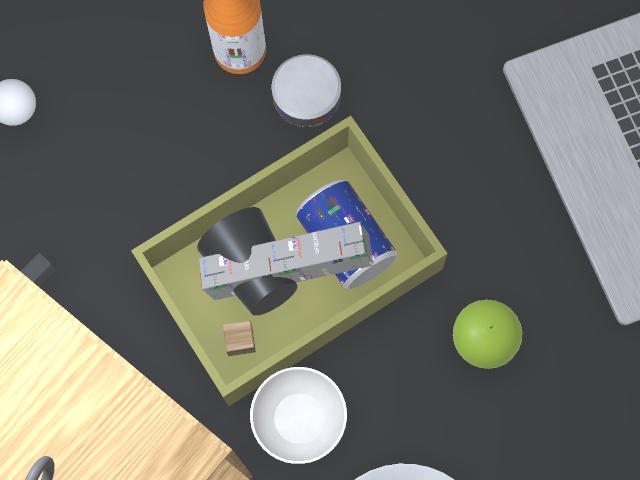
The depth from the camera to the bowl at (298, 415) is one hundred forty-four centimetres.
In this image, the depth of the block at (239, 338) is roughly one hundred forty-three centimetres.
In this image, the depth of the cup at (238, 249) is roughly one hundred forty-one centimetres.
